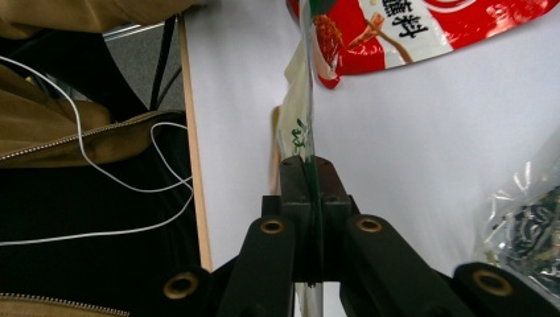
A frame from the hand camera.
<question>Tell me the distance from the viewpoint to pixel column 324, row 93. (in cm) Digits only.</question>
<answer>25.4</answer>
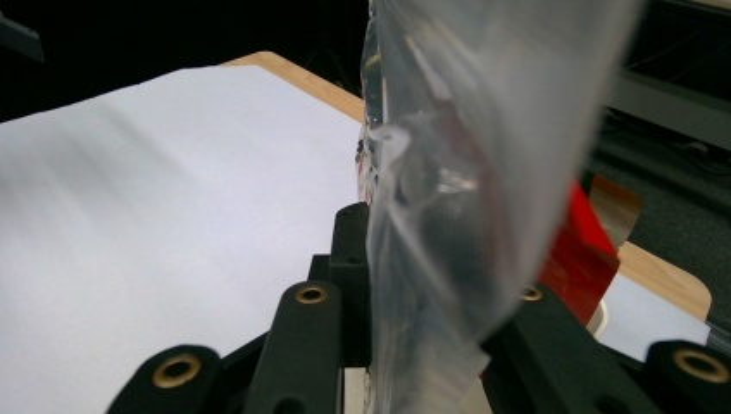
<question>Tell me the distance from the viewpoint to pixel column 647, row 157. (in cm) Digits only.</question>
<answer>165.5</answer>
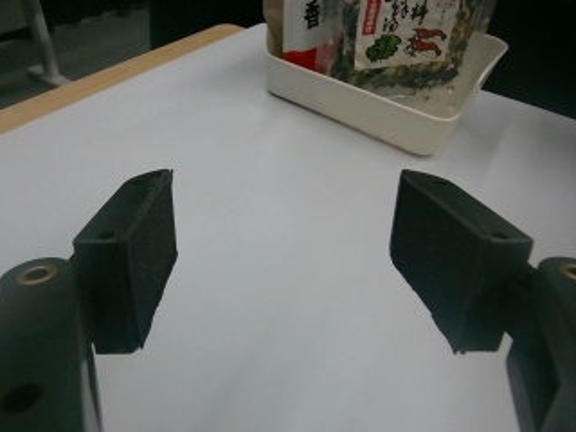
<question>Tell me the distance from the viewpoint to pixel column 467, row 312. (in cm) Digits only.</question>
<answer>8.3</answer>
